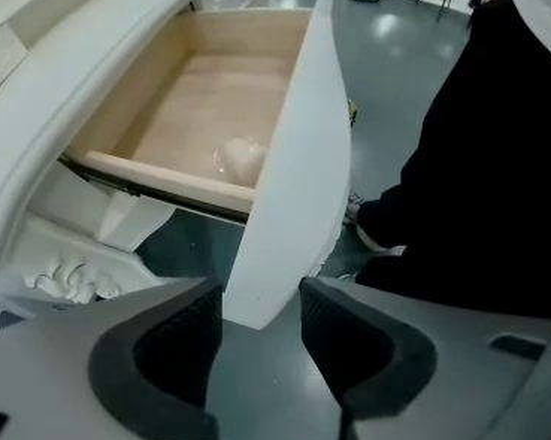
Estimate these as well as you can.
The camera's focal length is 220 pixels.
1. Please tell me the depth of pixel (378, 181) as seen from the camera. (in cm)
95 centimeters
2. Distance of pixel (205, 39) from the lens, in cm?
31 centimeters
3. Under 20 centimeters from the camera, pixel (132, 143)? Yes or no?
no
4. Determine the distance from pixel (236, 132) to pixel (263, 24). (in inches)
8 inches
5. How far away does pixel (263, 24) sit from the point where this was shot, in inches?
10 inches
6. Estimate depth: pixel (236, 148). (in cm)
23 centimeters
